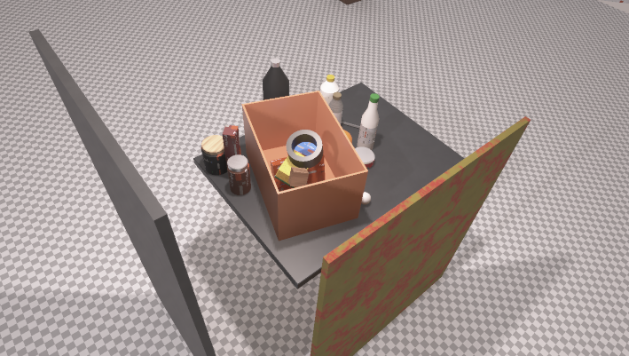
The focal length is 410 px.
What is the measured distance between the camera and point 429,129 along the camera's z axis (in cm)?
269.5

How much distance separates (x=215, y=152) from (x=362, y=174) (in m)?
0.479

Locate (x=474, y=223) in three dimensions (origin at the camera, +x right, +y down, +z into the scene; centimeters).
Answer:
(86.4, 24.4, 220.4)

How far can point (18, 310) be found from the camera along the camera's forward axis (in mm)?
1796

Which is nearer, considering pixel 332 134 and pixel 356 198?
pixel 356 198

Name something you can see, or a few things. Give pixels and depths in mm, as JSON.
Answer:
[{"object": "bottle", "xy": [369, 123], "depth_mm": 1399}, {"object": "jar", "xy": [239, 175], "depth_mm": 1261}]

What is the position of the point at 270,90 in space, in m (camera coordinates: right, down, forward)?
(-0.143, -0.287, 1.345)

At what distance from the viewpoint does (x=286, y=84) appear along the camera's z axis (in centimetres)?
135.1

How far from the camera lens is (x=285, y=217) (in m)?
1.160

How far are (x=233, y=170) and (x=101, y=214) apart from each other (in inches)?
48.02

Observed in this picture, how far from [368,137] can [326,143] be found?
0.156 m

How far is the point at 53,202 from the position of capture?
7.085 feet

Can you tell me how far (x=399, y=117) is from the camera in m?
1.642

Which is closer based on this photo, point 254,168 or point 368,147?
point 254,168

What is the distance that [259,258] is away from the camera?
6.574 feet

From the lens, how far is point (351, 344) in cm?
157.1

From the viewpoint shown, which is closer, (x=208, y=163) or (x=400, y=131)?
(x=208, y=163)

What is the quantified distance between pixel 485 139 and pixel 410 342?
148.2 cm
